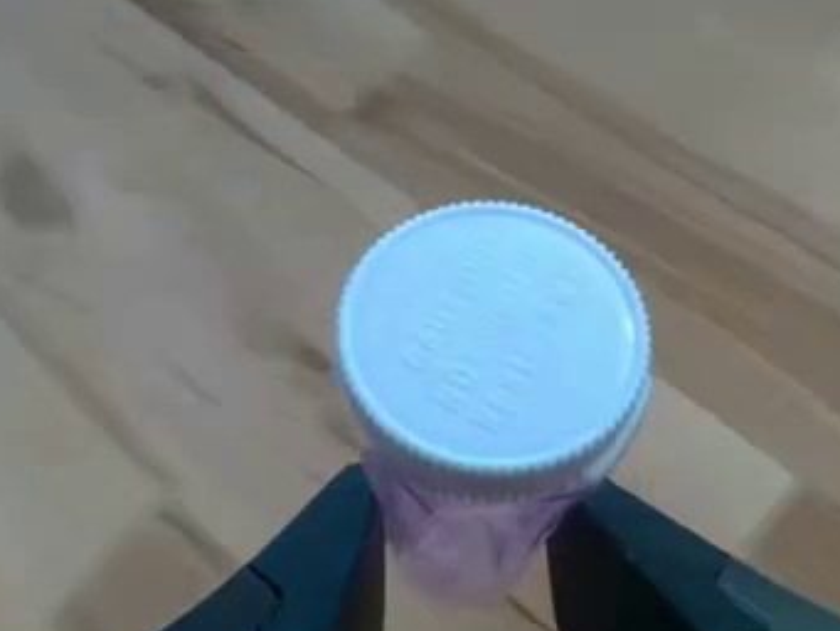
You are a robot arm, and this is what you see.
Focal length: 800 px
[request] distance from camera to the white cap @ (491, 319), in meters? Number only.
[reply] 0.07
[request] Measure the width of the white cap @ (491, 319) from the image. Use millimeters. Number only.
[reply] 27
